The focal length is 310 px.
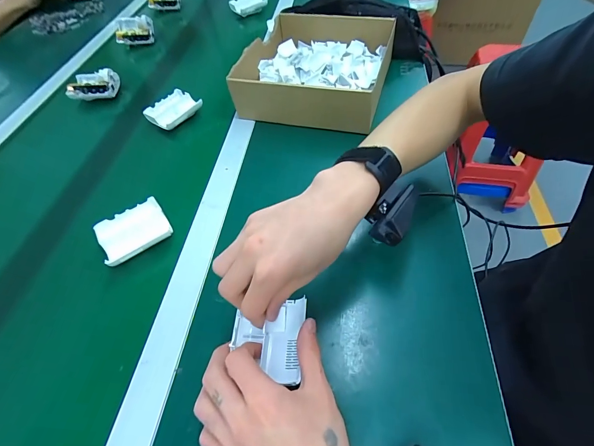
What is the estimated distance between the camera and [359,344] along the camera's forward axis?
310 mm

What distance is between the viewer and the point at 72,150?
624mm

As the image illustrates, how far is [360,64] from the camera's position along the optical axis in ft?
1.774

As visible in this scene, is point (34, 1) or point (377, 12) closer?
point (377, 12)

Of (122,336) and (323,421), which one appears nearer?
(323,421)

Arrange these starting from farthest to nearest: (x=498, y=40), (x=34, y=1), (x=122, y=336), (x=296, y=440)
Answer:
(x=498, y=40) → (x=34, y=1) → (x=122, y=336) → (x=296, y=440)

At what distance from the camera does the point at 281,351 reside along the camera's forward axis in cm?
29.8

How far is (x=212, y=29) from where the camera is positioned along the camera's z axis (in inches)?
50.46

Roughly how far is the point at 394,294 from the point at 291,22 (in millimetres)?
528

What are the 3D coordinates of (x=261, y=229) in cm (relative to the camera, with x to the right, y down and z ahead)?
(-2.8, 0.5, 25.8)

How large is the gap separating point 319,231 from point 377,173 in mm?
78

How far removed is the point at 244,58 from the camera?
1.678 ft

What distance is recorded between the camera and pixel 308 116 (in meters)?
0.481

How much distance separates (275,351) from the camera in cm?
29.7

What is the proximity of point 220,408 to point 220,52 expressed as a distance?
4.894 ft

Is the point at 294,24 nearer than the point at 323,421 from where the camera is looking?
No

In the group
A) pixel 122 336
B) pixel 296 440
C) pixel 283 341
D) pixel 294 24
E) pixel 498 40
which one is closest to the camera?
pixel 296 440

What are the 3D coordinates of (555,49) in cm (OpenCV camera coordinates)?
(21.0, -14.1, 24.2)

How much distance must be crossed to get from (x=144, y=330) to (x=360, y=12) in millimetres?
635

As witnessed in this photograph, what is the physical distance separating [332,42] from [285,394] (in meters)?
0.590

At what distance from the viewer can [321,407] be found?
24.0cm

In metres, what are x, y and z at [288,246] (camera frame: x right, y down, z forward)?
(-0.005, 0.018, 0.244)

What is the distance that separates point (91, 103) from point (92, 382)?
0.500m
